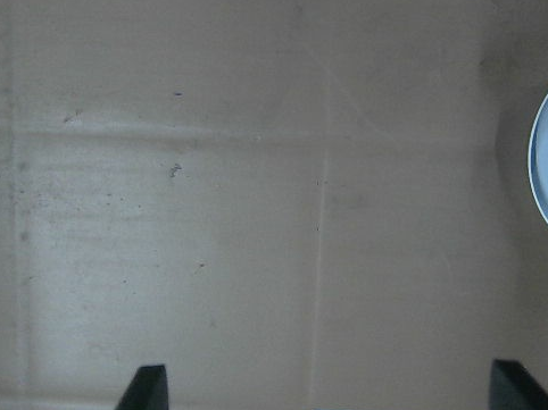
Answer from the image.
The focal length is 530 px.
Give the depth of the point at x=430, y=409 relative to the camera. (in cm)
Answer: 45.6
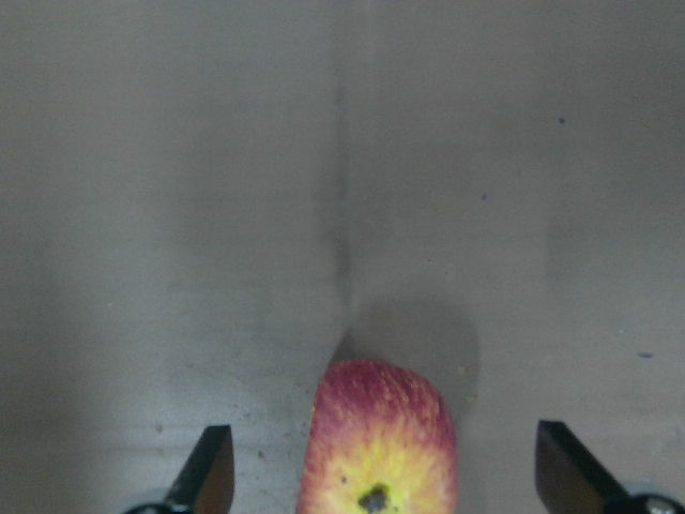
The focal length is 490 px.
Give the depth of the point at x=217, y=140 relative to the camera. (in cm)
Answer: 21.6
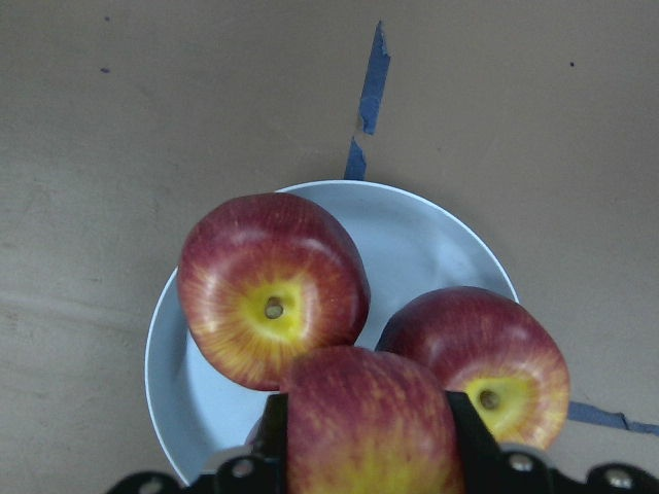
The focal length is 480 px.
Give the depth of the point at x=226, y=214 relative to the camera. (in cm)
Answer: 17.7
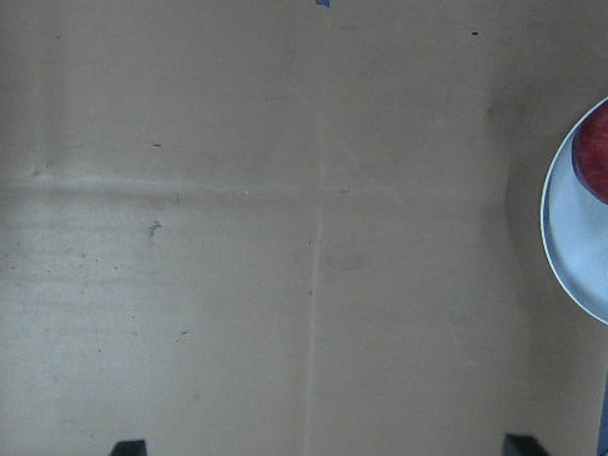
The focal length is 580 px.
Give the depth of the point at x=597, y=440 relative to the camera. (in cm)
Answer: 45.1
